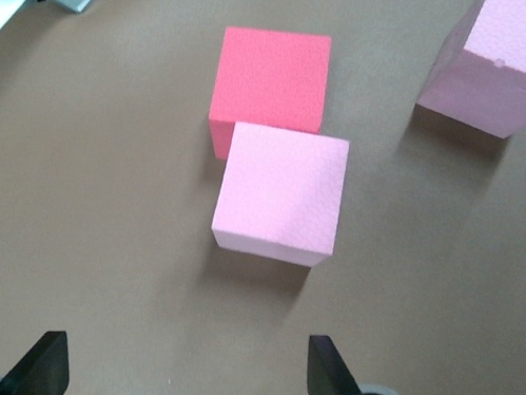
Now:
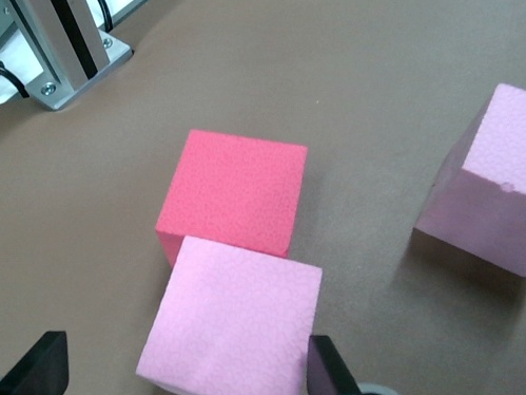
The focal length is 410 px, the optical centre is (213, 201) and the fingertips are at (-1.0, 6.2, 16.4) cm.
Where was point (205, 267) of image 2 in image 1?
[255, 146]
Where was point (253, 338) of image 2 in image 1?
[298, 196]
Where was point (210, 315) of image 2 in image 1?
[263, 182]
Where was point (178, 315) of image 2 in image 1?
[238, 184]
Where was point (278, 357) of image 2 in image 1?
[318, 208]
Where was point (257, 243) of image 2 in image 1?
[295, 124]
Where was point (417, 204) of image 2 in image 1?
[420, 82]
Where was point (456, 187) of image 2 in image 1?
[456, 66]
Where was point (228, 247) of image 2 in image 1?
[272, 129]
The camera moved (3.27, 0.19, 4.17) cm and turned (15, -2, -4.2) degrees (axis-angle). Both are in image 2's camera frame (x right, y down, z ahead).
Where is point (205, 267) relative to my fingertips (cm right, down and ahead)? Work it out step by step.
Match in image 1: (255, 146)
Lens distortion: small
Corrected for the turn = (255, 146) rotated by (-15, 2, 4.2) degrees = (270, 258)
Parallax in x = 270 − 205 = 65 px
Pixels from centre = 270 − 213 = 57 px
Depth = (focal length × move right − pixels from centre × move ahead) / parallax = (410 × 3.27 − 57 × 4.17) / 65 = (1340.7 − 237.69) / 65 = 1103.01 / 65 = 17.0 cm
Right of the camera = (x − centre x) × depth / focal length = (205 − 213) × 17.0 / 410 = -0.3 cm
Down from the camera = (y − centre y) × depth / focal length = (267 − 201) × 17.0 / 410 = 2.7 cm
Offset = (right, down, depth) − fingertips = (-0.3, 2.7, 17.0) − (-1.0, 6.2, 16.4) = (0.7, -3.5, 0.6) cm
Between the fingers? no
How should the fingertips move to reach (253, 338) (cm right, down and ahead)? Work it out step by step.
Match in image 1: (298, 196)
Lens distortion: small
Corrected for the turn = (298, 196) rotated by (-15, 2, 4.2) degrees = (312, 313)
Parallax in x = 312 − 253 = 59 px
Pixels from centre = 312 − 213 = 99 px
Depth = (focal length × move right − pixels from centre × move ahead) / parallax = (410 × 3.27 − 99 × 4.17) / 59 = (1340.7 − 412.83) / 59 = 927.87 / 59 = 15.7 cm
Right of the camera = (x − centre x) × depth / focal length = (253 − 213) × 15.7 / 410 = 1.5 cm
Down from the camera = (y − centre y) × depth / focal length = (338 − 201) × 15.7 / 410 = 5.2 cm
Offset = (right, down, depth) − fingertips = (1.5, 5.2, 15.7) − (-1.0, 6.2, 16.4) = (2.5, -1.0, -0.7) cm
Between the fingers? maybe
